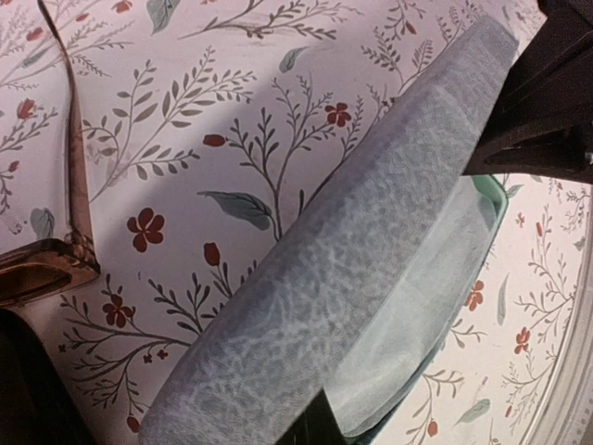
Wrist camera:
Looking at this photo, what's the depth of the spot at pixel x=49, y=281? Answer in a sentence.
The camera is separated from the spot at pixel x=49, y=281 by 3.6 inches.
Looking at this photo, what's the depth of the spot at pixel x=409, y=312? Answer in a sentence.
The camera is separated from the spot at pixel x=409, y=312 by 4.9 inches.
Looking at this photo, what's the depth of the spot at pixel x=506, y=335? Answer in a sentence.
The camera is separated from the spot at pixel x=506, y=335 by 6.1 inches.
